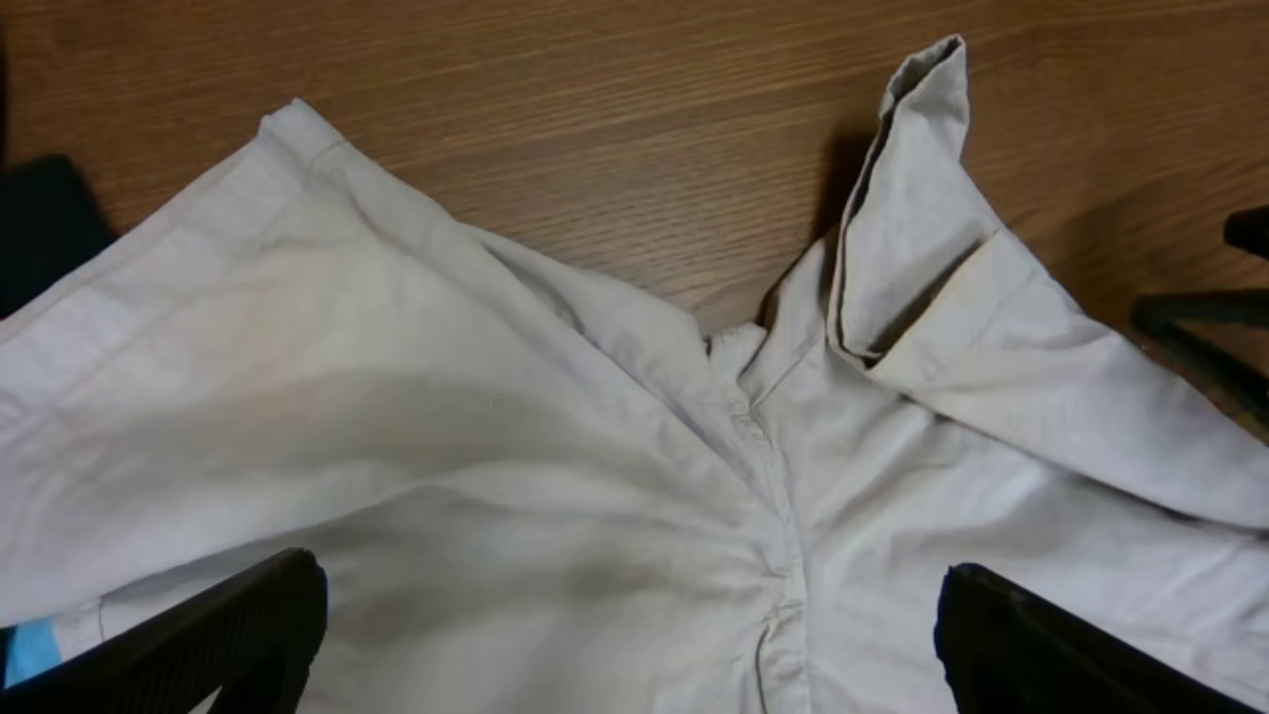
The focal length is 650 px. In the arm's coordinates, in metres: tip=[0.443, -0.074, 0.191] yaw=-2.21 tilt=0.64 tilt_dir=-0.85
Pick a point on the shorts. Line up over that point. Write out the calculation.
Shorts: at (595, 457)
Spot straight below the gripper: (568, 506)
Offset right in the picture: about 0.012 m
Offset up in the picture: about 0.022 m
Picture right, in the arm's axes = (cos(yaw), sin(yaw)) = (cos(-2.21), sin(-2.21)) = (-0.597, -0.803)
Picture up, in the arm's axes = (-sin(yaw), cos(yaw)) = (0.803, -0.597)
Move = offset right * picture right + offset up * picture up = 0.012 * (-0.597, -0.803) + 0.022 * (0.803, -0.597) = (0.011, -0.023) m
New position = tip + move = (0.443, -0.074) + (0.011, -0.023) = (0.454, -0.097) m
Length of the move = sqrt(0.011^2 + (-0.023)^2) = 0.025 m
Lined up already (within 0.02 m)? 0.025 >= 0.02, so no
